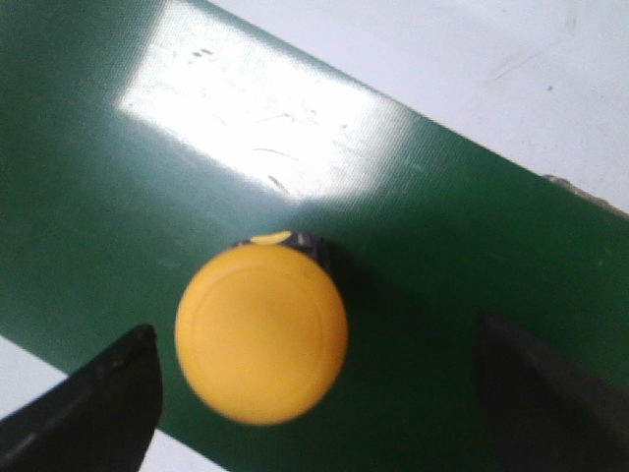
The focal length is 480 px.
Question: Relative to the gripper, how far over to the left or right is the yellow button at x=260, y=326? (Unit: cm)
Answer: left by 1.3

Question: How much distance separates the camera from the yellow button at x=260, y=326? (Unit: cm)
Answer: 9.5

